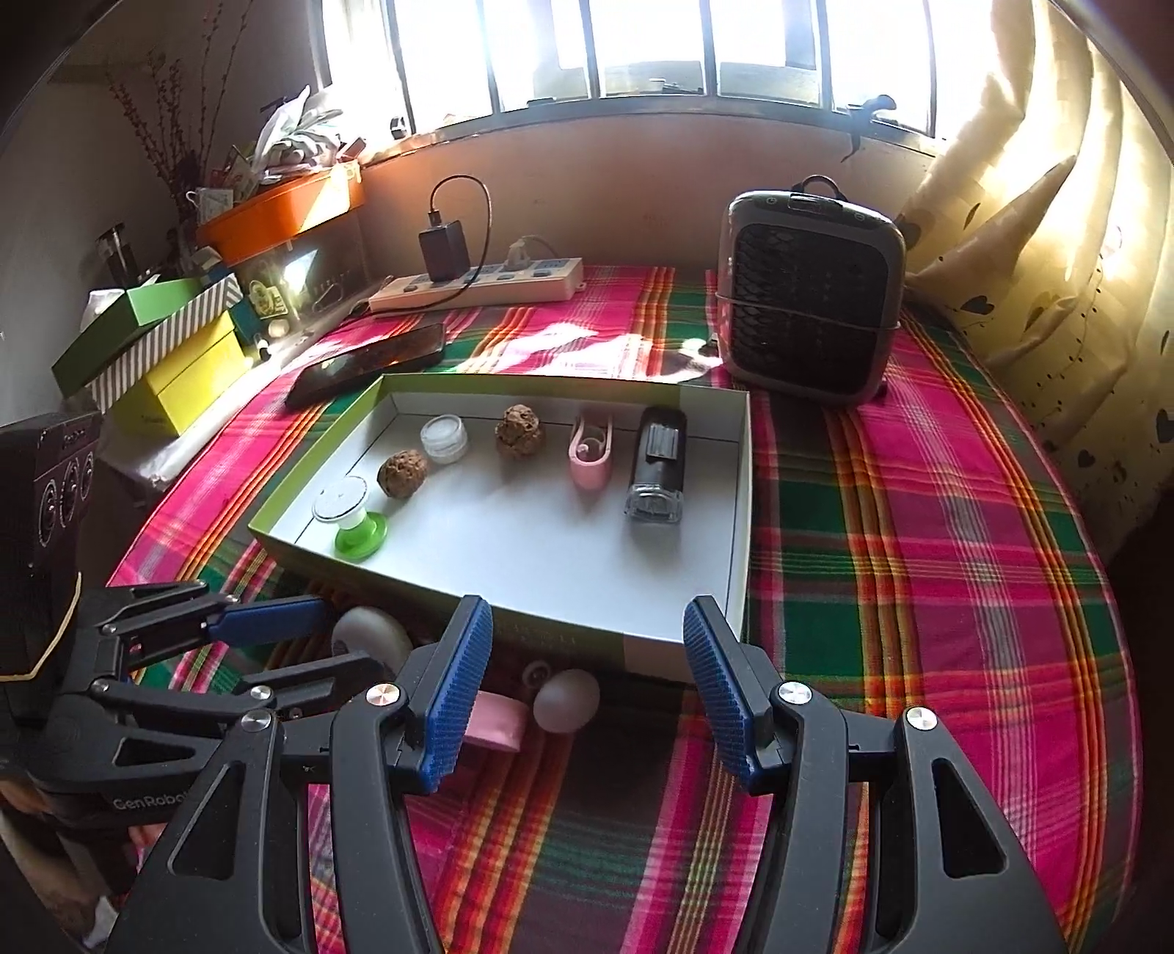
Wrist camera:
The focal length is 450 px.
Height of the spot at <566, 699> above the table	2.2 cm.
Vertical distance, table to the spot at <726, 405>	2.8 cm.
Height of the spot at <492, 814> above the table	0.0 cm.
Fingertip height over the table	5.2 cm.
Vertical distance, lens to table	17.0 cm.
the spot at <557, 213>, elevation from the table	6.4 cm.
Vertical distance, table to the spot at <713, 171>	11.8 cm.
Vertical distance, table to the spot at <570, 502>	0.0 cm.
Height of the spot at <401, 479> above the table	2.0 cm.
